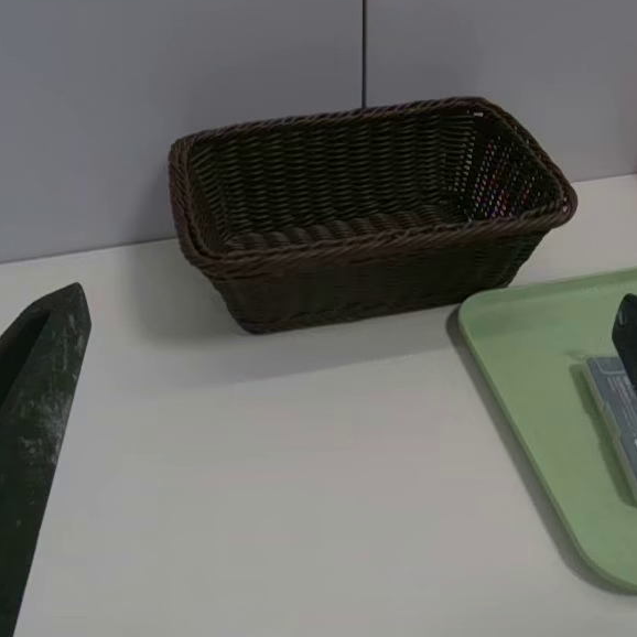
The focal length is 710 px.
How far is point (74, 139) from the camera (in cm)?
61.2
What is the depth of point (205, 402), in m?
0.52
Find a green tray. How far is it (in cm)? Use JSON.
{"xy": [536, 326], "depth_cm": 56.0}
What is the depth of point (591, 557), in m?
0.40
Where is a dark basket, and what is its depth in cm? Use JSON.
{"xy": [359, 214], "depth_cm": 67.7}
